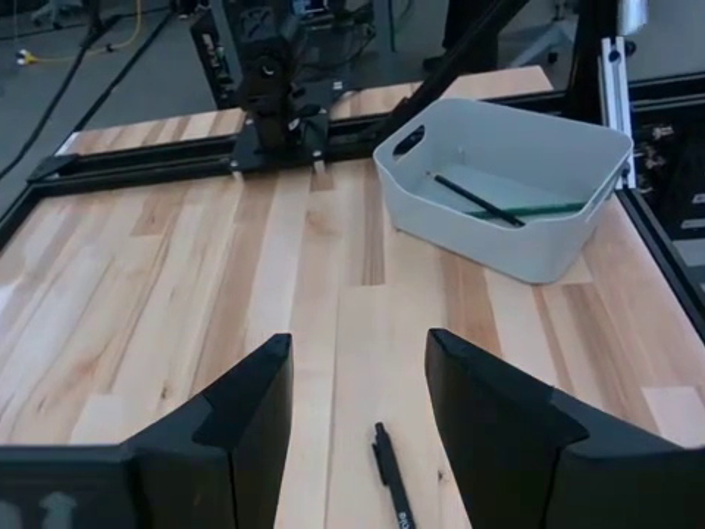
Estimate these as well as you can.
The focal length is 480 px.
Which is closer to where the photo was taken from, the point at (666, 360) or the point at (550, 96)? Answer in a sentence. The point at (666, 360) is closer to the camera.
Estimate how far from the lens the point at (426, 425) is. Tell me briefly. About 353 mm.
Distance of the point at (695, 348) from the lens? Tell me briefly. Looks like 371 mm.
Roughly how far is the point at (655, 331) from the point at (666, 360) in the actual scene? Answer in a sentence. They're about 27 mm apart.
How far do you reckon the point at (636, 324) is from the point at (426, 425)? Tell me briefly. About 188 mm, straight-line.
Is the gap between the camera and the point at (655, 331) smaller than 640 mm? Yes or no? yes
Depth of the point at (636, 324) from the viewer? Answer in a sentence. The depth is 393 mm.
